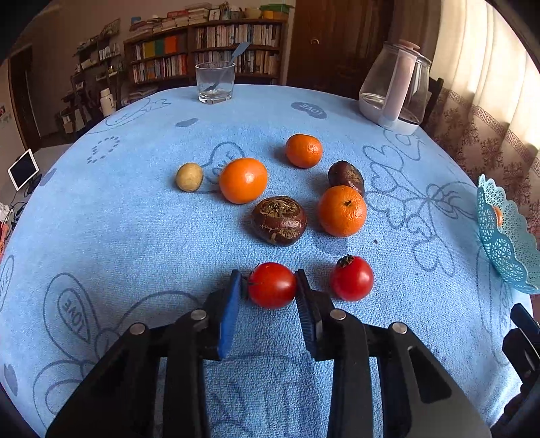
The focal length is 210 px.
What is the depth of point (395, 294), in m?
0.13
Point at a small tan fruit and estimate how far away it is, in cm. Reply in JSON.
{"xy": [190, 175], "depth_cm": 16.5}
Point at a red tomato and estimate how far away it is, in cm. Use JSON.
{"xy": [272, 283], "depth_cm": 10.6}
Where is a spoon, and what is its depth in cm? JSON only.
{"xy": [242, 46], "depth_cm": 24.5}
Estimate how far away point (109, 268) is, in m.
0.12
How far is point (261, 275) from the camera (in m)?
0.11
